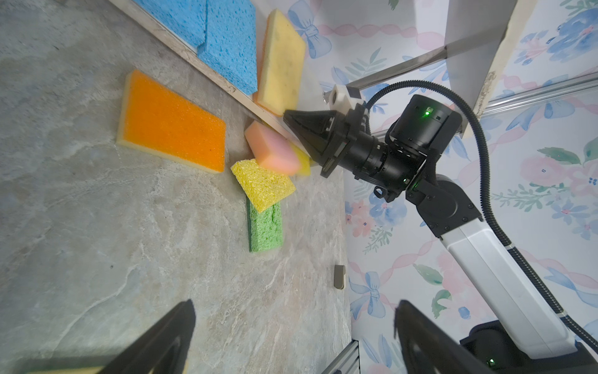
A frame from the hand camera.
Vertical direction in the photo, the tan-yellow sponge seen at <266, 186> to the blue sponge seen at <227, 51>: up.
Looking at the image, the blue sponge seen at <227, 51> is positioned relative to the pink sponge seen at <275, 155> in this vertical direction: up.
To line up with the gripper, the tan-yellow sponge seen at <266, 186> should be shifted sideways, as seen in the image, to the right.
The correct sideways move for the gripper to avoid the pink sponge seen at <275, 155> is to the right.
